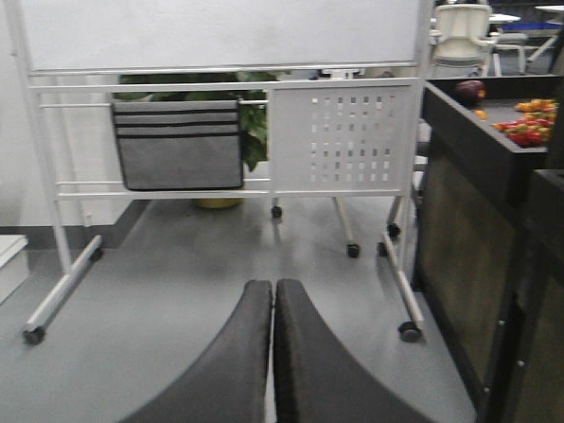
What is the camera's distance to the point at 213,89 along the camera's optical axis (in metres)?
1.43

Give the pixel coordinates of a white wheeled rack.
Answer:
[341,127]

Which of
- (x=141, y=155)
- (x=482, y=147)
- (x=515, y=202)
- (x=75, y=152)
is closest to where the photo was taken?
(x=515, y=202)

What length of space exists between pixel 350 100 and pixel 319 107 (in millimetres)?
98

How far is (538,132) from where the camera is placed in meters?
1.14

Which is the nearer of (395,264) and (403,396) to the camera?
(403,396)

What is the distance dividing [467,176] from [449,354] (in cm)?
56.0

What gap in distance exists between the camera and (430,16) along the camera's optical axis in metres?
1.34

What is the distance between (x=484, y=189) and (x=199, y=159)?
0.86 meters

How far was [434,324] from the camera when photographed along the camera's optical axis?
5.127ft

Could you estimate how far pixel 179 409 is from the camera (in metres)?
0.07

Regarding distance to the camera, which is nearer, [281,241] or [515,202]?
[515,202]

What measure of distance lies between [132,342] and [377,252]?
3.460 feet

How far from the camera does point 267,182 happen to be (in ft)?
5.39

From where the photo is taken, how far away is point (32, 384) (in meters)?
1.38

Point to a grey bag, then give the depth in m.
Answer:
(180,146), 1.505 m

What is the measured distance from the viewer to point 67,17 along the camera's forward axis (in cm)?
136.2

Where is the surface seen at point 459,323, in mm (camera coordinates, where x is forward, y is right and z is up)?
(1308, 484, -305)

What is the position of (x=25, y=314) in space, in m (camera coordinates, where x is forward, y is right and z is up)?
(1.680, -0.919, -0.369)
